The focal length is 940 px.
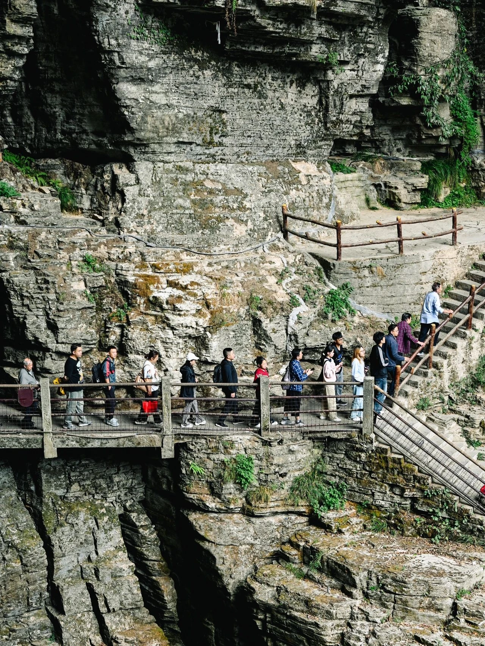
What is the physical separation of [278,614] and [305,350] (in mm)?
5334

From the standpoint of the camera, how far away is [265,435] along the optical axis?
17.1 m

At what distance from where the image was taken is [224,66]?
62.0 ft

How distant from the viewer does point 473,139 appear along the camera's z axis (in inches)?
963

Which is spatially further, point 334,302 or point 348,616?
point 334,302

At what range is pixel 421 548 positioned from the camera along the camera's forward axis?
16188 mm

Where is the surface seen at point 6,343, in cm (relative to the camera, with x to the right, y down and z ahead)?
(-461, 41, 1838)

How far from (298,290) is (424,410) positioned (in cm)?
351

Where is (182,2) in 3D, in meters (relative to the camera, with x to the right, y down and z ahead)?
(-1.11, -5.93, 17.38)

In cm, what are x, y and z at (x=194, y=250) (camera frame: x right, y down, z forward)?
(-97, -147, 1897)

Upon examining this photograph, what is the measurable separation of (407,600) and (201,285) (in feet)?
23.0

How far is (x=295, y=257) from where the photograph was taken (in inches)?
774

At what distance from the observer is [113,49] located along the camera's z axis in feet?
57.8

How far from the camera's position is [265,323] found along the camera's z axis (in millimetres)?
18453

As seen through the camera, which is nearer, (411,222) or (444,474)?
(444,474)

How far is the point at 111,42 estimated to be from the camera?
17.6 meters

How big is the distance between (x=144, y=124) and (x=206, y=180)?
1.76 meters

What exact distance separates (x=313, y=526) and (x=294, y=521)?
37 centimetres

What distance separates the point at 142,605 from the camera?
18250 mm

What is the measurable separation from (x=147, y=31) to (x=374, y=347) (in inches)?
289

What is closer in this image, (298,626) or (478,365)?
(298,626)
